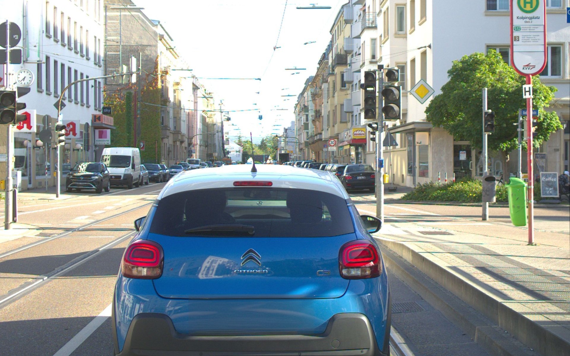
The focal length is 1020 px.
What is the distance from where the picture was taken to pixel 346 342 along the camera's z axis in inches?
229

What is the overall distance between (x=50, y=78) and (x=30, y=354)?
4884 cm

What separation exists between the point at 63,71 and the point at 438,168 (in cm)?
2261

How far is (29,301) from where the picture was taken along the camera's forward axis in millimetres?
11095

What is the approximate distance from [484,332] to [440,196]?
31.7m

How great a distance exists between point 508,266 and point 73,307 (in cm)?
497

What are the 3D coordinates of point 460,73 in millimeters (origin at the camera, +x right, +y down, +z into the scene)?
(7052, -3979, 40460)

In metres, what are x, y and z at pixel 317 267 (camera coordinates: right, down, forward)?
(0.20, 0.54, 5.86)

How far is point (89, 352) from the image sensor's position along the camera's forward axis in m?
8.05

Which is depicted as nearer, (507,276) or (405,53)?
(507,276)

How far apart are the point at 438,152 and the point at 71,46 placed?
2410 cm

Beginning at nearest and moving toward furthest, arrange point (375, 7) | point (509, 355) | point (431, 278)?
1. point (509, 355)
2. point (431, 278)
3. point (375, 7)

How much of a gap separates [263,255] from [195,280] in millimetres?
418

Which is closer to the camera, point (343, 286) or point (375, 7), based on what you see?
point (343, 286)

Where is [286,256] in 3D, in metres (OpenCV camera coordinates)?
(0.02, 0.47, 5.90)

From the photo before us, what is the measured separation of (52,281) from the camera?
1326 cm

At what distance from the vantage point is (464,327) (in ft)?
29.8

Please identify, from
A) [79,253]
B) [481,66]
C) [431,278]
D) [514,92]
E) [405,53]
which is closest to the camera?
[431,278]

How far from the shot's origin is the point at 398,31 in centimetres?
5824

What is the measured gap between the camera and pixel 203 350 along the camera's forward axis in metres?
5.75

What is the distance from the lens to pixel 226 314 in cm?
585

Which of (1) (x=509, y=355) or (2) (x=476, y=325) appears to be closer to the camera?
(1) (x=509, y=355)

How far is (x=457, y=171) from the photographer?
48167mm
